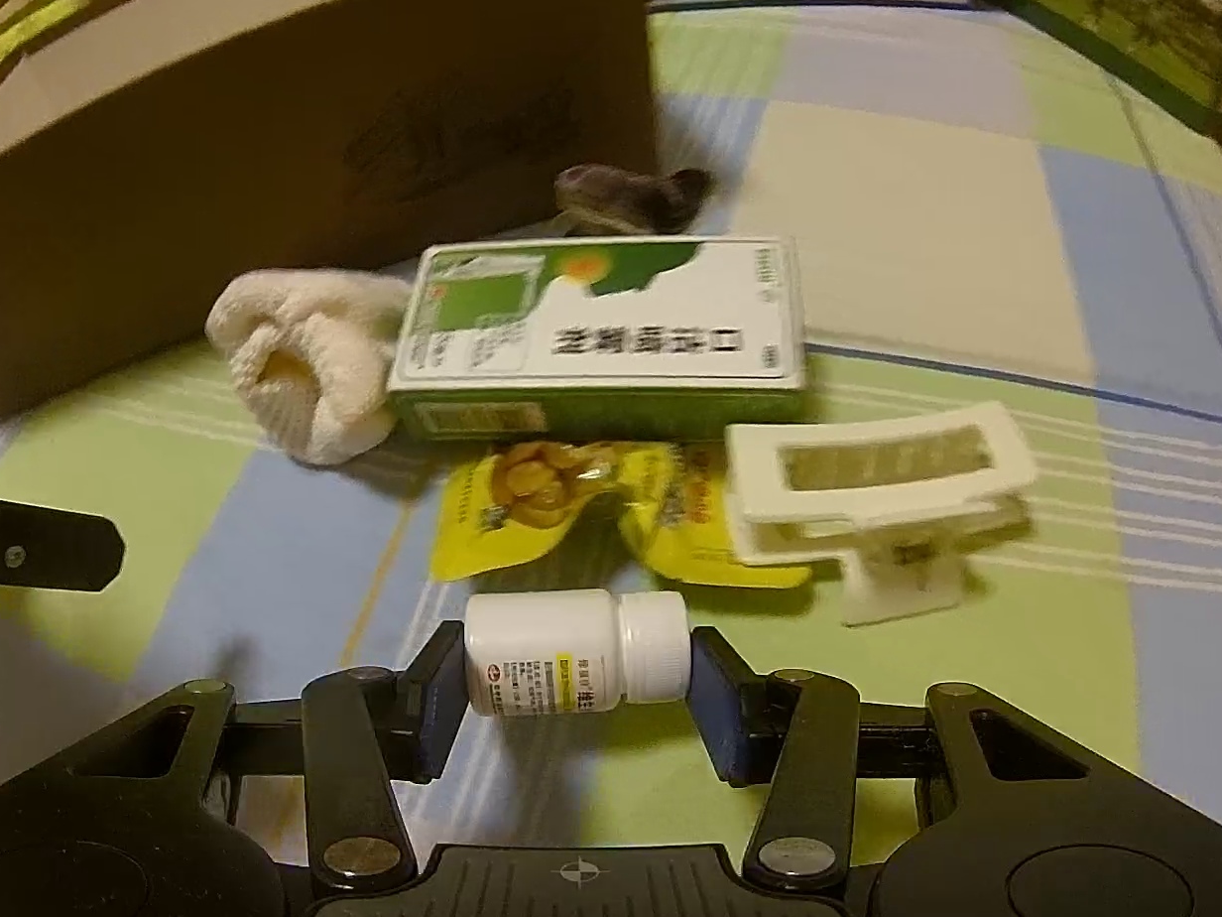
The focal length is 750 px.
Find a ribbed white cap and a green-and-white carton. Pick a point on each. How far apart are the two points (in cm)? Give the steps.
Ribbed white cap: pixel (655, 626), depth ~ 13.6 cm
Green-and-white carton: pixel (582, 339), depth ~ 20.3 cm
Gap in the image plane ~ 6.6 cm
Depth gap = 20.3 - 13.6 = 6.7 cm
Distance = sqrt(gap in the image plane**2 + depth gap**2) = sqrt(6.6**2 + 6.7**2) = 9.4 cm
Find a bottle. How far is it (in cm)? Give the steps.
Location: (571, 648)
Edge pixels: (575, 591), (579, 712)
Size in pixels = sqrt((579 - 575)**2 + (712 - 591)**2) = 121 px
Actual size ~ 2.3 cm
Depth = focal length * actual size / size in pixels = 750 * 2.3 / 121 = 14.3 cm
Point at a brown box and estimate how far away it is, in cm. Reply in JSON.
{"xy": [373, 79], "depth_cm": 22.8}
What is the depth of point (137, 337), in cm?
28.1
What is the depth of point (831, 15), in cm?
40.8
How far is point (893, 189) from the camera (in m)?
0.293
